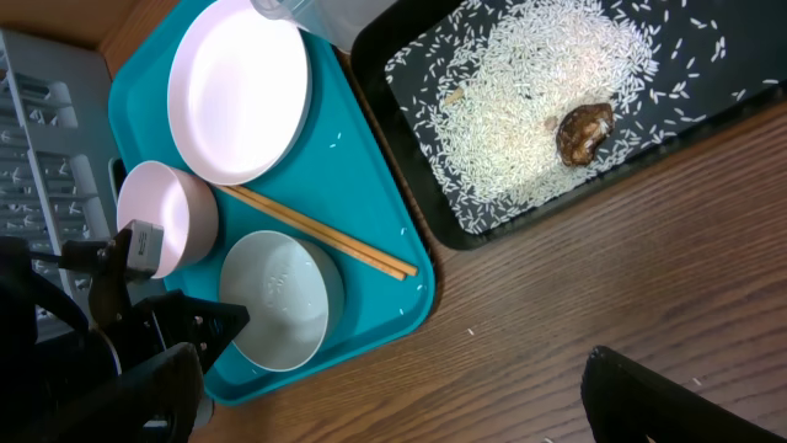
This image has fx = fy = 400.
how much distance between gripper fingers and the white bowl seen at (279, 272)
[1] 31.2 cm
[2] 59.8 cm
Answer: 1
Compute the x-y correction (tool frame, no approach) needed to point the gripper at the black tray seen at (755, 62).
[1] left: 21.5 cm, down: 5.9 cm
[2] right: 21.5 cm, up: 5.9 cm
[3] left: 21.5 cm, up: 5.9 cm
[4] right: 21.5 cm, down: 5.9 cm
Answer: 2
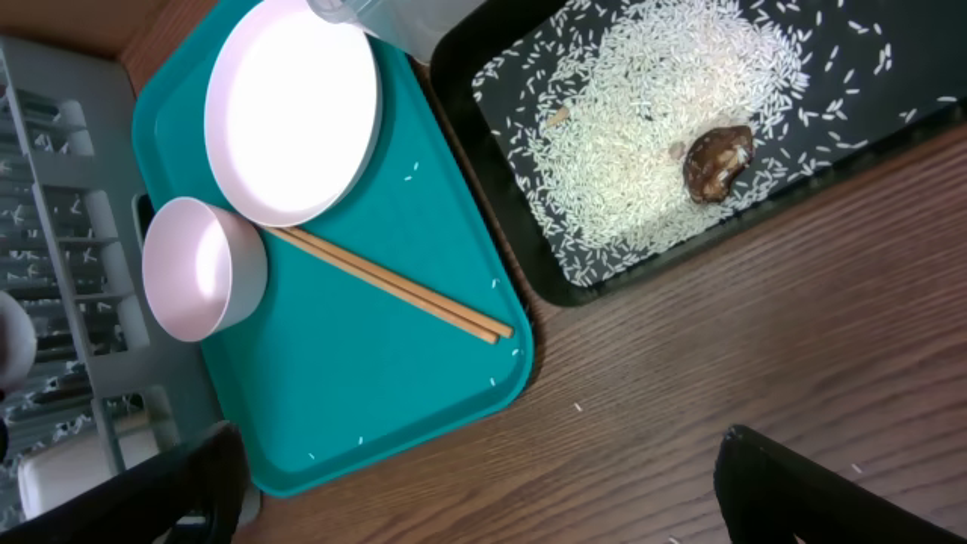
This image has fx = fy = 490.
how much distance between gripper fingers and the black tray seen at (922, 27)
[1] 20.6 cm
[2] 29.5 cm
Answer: 2
